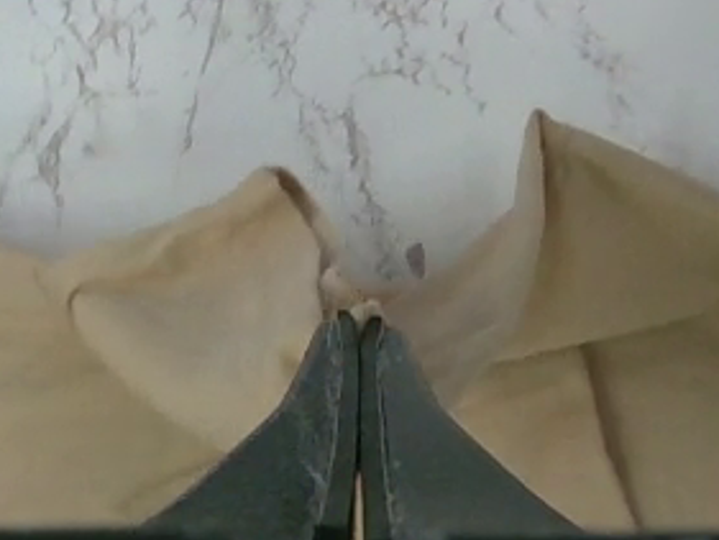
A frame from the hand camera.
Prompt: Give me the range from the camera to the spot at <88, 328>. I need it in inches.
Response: Maybe 13.0 inches.

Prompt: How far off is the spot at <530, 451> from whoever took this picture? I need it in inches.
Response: It's roughly 12.1 inches from the lens.

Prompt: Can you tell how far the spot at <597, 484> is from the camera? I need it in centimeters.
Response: About 29.6 centimeters from the camera.

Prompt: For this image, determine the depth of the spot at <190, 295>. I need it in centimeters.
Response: It's 32.8 centimeters away.

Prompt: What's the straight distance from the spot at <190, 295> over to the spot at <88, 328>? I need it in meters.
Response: About 0.035 meters.

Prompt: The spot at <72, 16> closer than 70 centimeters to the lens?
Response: Yes

